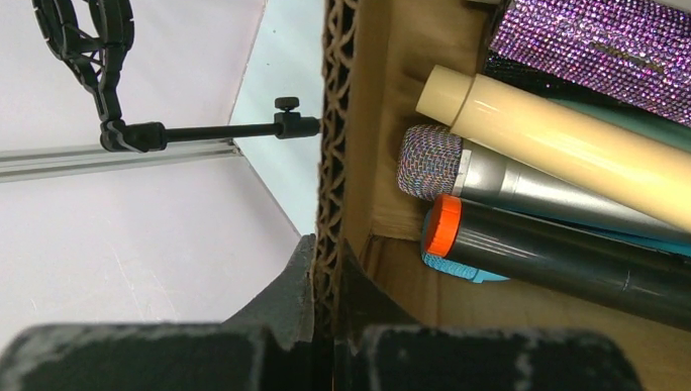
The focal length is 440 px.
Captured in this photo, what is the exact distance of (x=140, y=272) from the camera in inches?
22.49

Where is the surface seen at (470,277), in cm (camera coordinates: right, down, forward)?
(6.9, 4.6, 24.6)

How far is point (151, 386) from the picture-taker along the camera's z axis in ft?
0.103

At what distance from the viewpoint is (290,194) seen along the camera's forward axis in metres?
0.660

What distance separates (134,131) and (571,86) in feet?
0.844

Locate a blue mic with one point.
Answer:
(456, 270)

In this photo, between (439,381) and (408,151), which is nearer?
(439,381)

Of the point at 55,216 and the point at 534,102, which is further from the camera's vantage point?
the point at 55,216

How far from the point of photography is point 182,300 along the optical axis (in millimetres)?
568

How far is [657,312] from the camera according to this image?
21.3 cm

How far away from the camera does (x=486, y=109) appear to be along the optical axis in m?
0.190

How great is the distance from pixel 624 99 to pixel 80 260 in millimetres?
596

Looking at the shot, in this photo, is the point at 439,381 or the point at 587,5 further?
the point at 587,5

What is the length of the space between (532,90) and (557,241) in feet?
0.244

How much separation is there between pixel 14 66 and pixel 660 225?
25.29 inches

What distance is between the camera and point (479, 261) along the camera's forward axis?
21.7cm

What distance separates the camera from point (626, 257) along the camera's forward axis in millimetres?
214

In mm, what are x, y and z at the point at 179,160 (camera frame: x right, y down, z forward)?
(-291, -62, 748)
